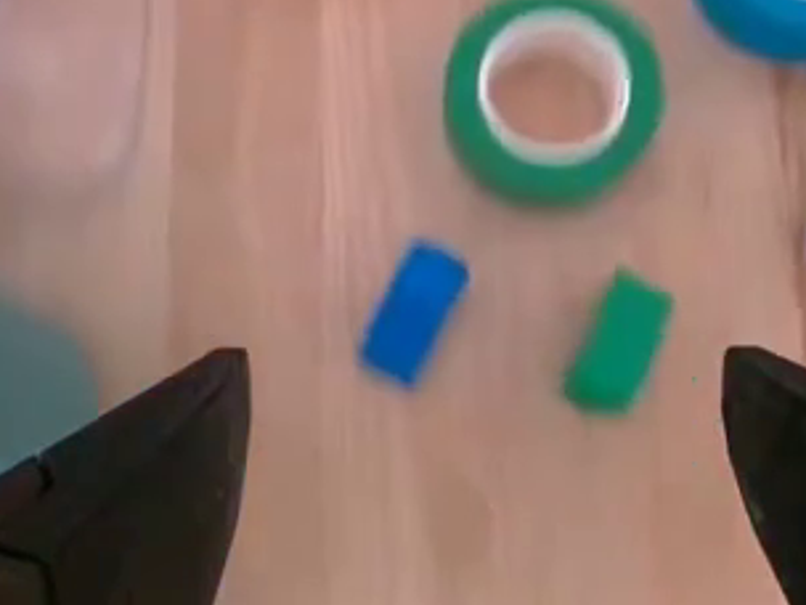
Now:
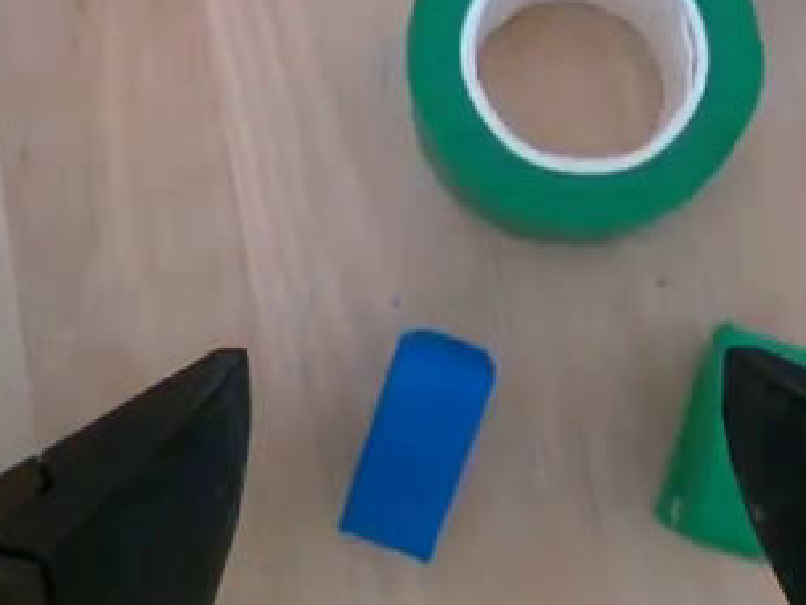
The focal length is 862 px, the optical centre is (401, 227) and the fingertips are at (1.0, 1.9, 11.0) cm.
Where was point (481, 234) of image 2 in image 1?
[473, 189]
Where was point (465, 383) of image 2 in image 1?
[448, 281]
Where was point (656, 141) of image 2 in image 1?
[591, 149]
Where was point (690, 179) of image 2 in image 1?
[607, 175]
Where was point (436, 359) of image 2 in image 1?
[433, 264]
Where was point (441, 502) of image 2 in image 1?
[421, 352]
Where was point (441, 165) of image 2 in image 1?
[454, 144]
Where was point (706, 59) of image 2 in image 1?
[627, 101]
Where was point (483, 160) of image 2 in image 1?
[482, 143]
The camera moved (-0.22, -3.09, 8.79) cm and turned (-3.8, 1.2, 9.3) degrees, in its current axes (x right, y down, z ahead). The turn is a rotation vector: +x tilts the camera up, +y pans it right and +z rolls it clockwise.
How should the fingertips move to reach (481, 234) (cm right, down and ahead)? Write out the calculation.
Same point in image 1: (473, 189)
Lens distortion: small
With the camera's turn undone = (473, 189) rotated by (3.8, -1.2, -9.3) degrees = (444, 122)
Shift in y = 122 - 234 = -112 px
Pixels from centre = 122 - 227 = -105 px
Depth = (focal length * move down - pixels from centre * move ahead) / shift = (862 * (-3.09) - (-105) * 8.79) / (-112) = (-2663.58 - (-922.95)) / (-112) = -1740.63 / (-112) = 15.5 cm
Right of the camera = (x - centre x) * depth / focal length = (481 - 401) * 15.5 / 862 = 1.4 cm
Down from the camera = (y - centre y) * depth / focal length = (234 - 227) * 15.5 / 862 = 0.1 cm
From the fingertips = (right, down, depth) - fingertips = (1.4, 0.1, 15.5) - (1.0, 1.9, 11.0) = (0.4, -1.8, 4.5) cm
Between the fingers? no
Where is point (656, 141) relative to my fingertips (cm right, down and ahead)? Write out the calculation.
Same point in image 1: (591, 149)
Lens distortion: small
With the camera's turn undone = (591, 149) rotated by (3.8, -1.2, -9.3) degrees = (554, 63)
Shift in x = 554 - 656 = -102 px
Pixels from centre = 554 - 401 = 153 px
Depth = (focal length * move right - pixels from centre * move ahead) / shift = (862 * (-0.22) - 153 * 8.79) / (-102) = (-189.64 - 1344.87) / (-102) = -1534.51 / (-102) = 15.0 cm
Right of the camera = (x - centre x) * depth / focal length = (656 - 401) * 15.0 / 862 = 4.4 cm
Down from the camera = (y - centre y) * depth / focal length = (141 - 227) * 15.0 / 862 = -1.5 cm
From the fingertips = (right, down, depth) - fingertips = (4.4, -1.5, 15.0) - (1.0, 1.9, 11.0) = (3.4, -3.4, 4.0) cm
Between the fingers? no
